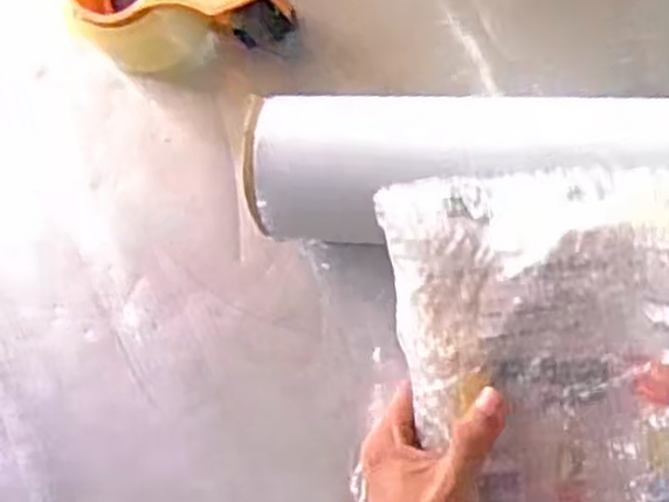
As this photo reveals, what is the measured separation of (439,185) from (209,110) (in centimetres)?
28.1

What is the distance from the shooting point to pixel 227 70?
2.352ft

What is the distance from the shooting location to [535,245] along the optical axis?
46.1 cm

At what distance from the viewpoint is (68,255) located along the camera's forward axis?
735mm

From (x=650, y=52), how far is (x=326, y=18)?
25.1cm

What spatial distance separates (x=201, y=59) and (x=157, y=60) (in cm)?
3.6

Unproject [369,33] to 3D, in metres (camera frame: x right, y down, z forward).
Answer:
(0.030, -0.167, 0.725)

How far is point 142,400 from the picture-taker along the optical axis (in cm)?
68.5

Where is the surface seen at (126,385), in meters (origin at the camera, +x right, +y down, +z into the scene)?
(-0.154, 0.103, 0.685)

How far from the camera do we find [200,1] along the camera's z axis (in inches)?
26.32

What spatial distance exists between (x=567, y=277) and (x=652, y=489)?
12.5 cm

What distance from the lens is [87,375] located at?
688mm

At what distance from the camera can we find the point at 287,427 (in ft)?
2.194

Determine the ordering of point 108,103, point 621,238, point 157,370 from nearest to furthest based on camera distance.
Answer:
point 621,238
point 157,370
point 108,103

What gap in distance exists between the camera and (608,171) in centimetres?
45.4

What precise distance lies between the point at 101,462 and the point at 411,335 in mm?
312

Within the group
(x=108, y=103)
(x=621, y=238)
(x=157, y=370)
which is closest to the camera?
(x=621, y=238)

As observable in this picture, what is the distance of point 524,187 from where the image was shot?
476 millimetres

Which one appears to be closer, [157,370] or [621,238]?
[621,238]

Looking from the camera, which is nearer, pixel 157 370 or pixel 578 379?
pixel 578 379

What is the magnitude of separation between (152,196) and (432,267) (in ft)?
1.003

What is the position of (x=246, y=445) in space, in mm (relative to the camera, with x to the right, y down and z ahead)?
(-66, 148, 676)

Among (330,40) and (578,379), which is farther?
(330,40)
